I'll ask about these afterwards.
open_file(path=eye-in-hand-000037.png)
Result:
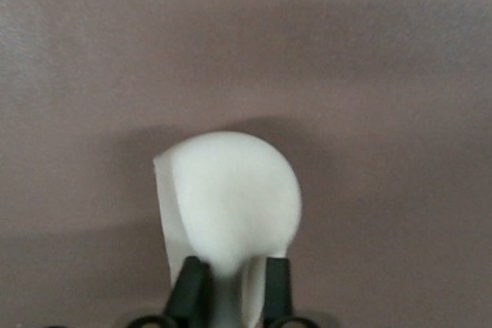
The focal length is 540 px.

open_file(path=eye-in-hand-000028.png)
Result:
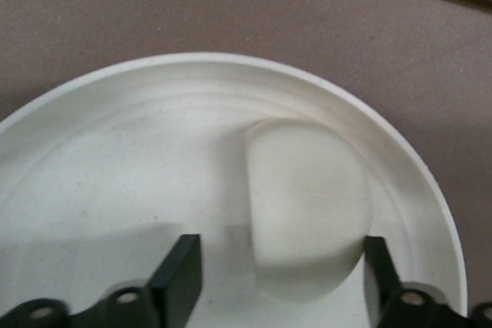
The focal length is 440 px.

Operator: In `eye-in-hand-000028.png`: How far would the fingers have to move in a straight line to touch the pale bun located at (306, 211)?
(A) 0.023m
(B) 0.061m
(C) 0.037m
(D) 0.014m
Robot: (C)
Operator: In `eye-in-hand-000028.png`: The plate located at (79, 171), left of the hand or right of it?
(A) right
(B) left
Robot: (B)
